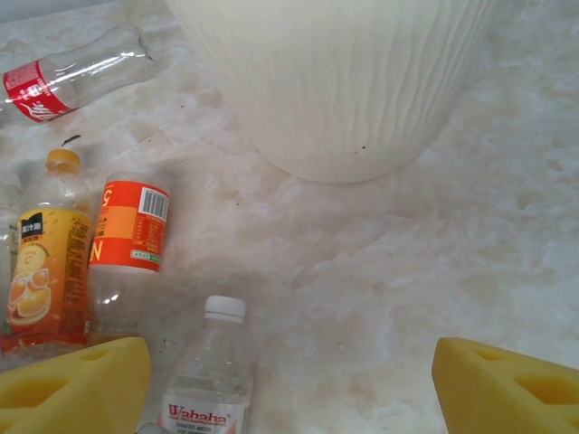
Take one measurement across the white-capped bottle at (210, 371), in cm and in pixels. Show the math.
Real span ≈ 6.6 cm
Opposite edges: (181, 357), (251, 392)
Apparent span = √((251 − 181)² + (392 − 357)²) = 78 px
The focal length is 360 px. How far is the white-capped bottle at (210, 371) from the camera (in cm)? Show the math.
Depth = focal length × real span / apparent span = 360 × 6.6 / 78 = 30.5 cm
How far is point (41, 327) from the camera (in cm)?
28.0
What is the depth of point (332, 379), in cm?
28.3
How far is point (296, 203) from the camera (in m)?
0.347
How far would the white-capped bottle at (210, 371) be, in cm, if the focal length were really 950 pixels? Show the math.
Depth = focal length × real span / apparent span = 950 × 6.6 / 78 = 80.4 cm
